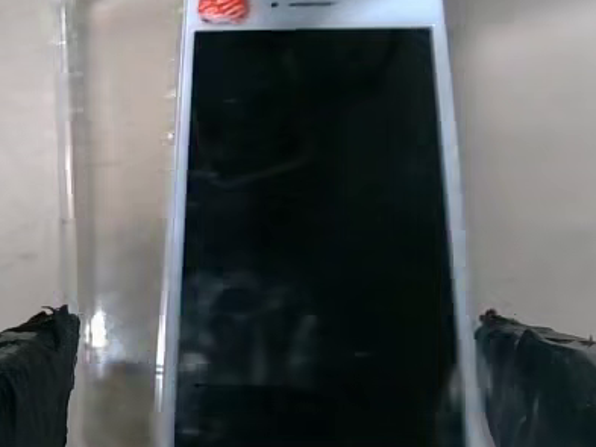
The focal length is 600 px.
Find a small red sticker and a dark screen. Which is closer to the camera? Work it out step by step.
Small red sticker: pixel (220, 5), depth ~ 13.2 cm
Dark screen: pixel (314, 252), depth ~ 10.9 cm
Depths: 10.9 < 13.2
Closer to the camera: dark screen
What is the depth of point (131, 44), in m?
0.143
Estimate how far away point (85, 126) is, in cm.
13.6
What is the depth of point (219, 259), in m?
0.110
